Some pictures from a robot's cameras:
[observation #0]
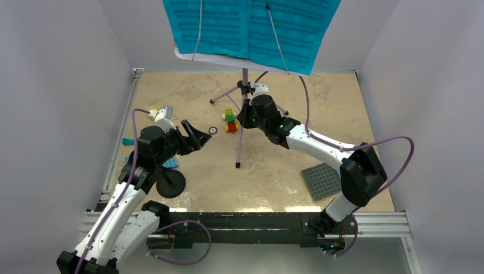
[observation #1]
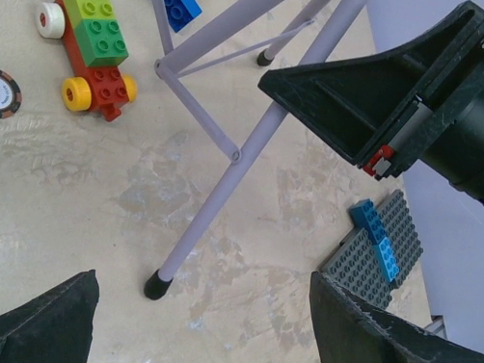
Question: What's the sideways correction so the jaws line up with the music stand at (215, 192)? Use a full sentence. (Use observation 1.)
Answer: The left/right displacement of the music stand at (215, 192) relative to the tool tip is 0.1 centimetres right.

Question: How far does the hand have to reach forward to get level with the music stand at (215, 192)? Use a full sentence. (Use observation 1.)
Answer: The gripper's remaining advance to be level with the music stand at (215, 192) is 13.8 centimetres.

